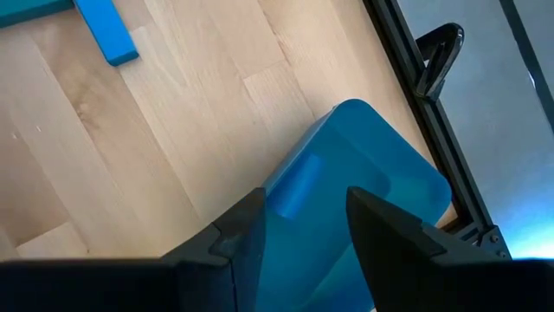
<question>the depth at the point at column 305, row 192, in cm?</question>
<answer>Roughly 27.7 cm.</answer>
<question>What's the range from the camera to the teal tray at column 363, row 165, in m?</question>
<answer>Roughly 0.290 m.</answer>
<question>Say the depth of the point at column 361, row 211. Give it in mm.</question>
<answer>Roughly 90 mm.</answer>
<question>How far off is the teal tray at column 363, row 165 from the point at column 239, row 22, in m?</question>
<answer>Roughly 0.185 m.</answer>
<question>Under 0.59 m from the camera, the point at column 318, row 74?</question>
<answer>Yes.</answer>
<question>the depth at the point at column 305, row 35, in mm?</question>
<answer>Roughly 275 mm.</answer>
